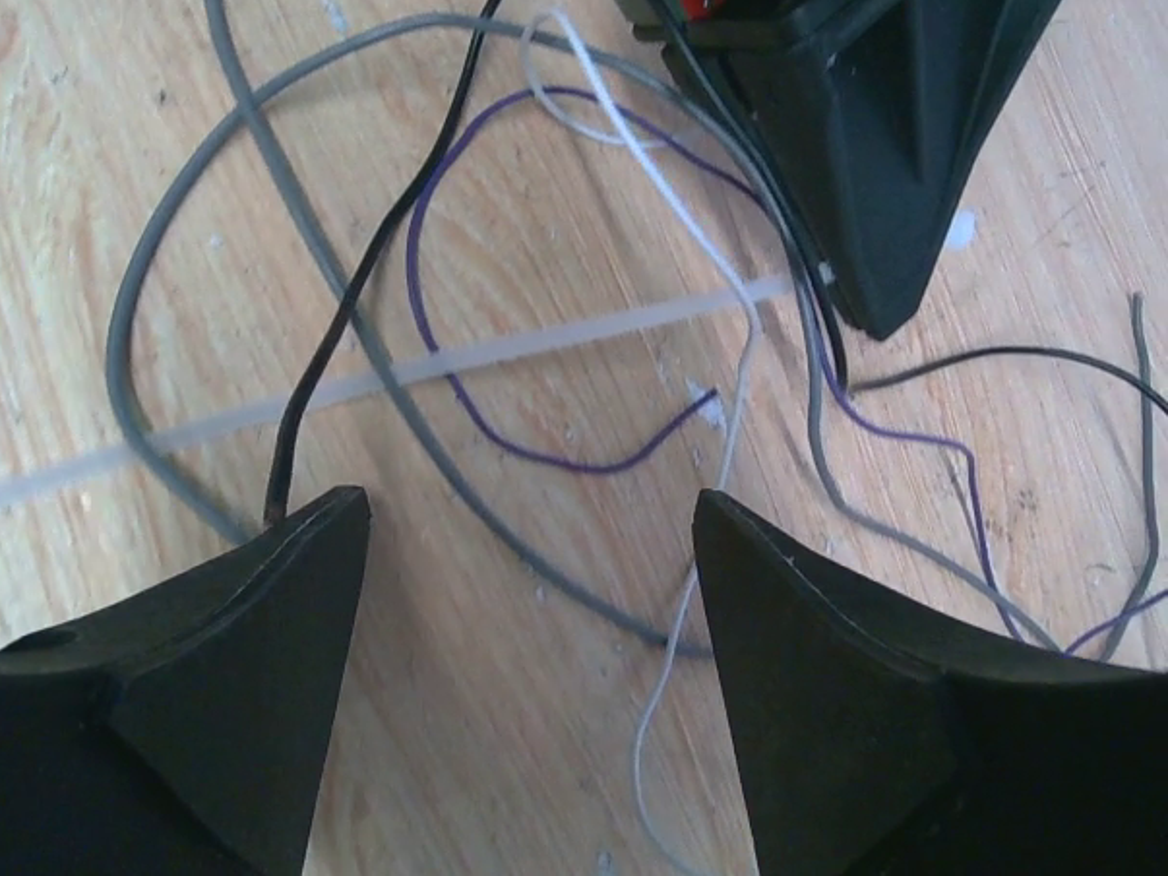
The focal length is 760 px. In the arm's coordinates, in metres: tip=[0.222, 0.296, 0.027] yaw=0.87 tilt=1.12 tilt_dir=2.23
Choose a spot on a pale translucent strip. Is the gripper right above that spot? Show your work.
Pale translucent strip: pixel (512, 347)
Spot straight below the gripper: (489, 515)
Gap right in the picture ≈ 0.005 m
Gap up in the picture ≈ 0.039 m
Picture right, in the arm's axes = (cos(yaw), sin(yaw)) = (cos(0.87), sin(0.87)) = (0.645, 0.764)
Picture up, in the arm's axes = (-sin(yaw), cos(yaw)) = (-0.764, 0.645)
Move = gap right × picture right + gap up × picture up = 0.005 × (0.645, 0.764) + 0.039 × (-0.764, 0.645) = (-0.027, 0.029) m
New position = tip + move = (0.222, 0.296) + (-0.027, 0.029) = (0.195, 0.325) m
Length of the move = √((-0.027)² + 0.029²) = 0.040 m
Lined up (within 0.02 m)? 0.040 ≥ 0.02, so no
